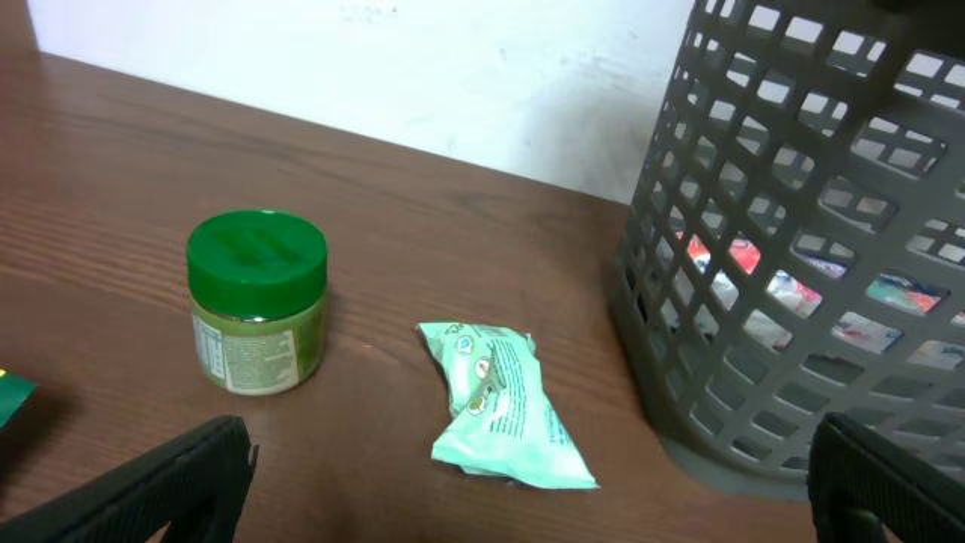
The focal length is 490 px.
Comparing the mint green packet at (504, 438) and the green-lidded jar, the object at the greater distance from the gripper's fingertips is the green-lidded jar.
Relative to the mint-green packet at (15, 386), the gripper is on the right.
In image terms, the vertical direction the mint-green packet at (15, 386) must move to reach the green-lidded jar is up.
